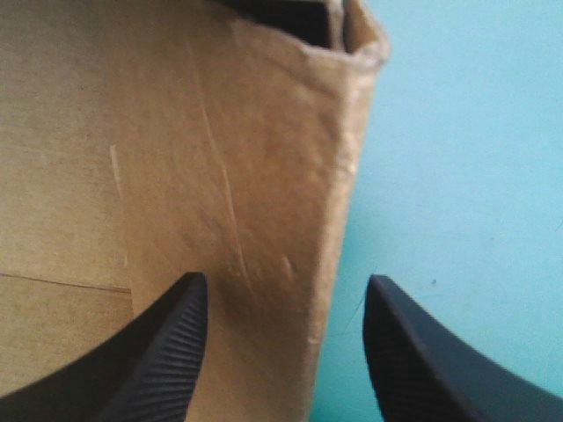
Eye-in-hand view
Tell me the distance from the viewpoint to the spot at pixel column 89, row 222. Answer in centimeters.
24.6 centimeters
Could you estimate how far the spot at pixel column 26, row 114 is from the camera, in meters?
0.247 meters
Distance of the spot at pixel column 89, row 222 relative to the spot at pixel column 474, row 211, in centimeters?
21.3 centimeters
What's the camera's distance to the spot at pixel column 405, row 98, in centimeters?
23.6 centimeters
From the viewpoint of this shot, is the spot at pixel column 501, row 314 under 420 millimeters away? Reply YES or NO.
YES
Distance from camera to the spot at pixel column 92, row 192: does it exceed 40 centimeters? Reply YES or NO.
NO
